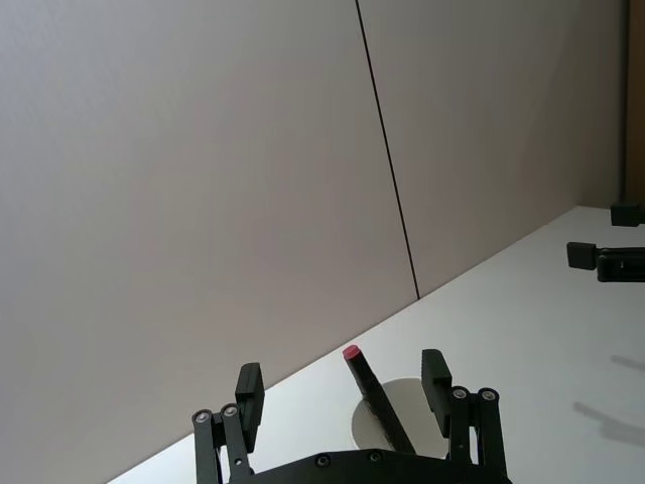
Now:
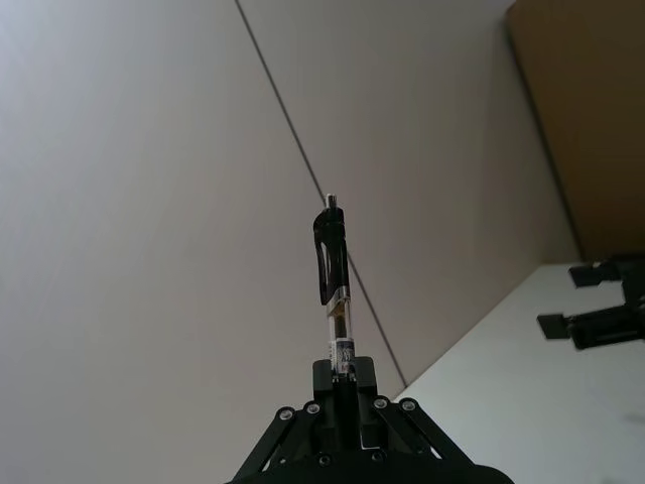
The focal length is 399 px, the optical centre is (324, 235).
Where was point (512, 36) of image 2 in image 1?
out of view
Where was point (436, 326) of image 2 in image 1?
[461, 247]
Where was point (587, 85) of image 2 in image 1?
out of view
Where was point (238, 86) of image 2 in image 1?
out of view
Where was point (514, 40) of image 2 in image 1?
out of view
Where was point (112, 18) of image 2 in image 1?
out of view
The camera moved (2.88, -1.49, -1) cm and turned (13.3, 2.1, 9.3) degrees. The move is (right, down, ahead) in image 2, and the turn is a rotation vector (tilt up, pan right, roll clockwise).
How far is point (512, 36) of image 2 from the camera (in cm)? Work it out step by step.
Same point in image 1: out of view, so can't triangulate
Depth by eye ≈ 81.5 cm
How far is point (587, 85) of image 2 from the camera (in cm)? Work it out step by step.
Same point in image 1: out of view, so can't triangulate
Depth by eye ≈ 75.3 cm
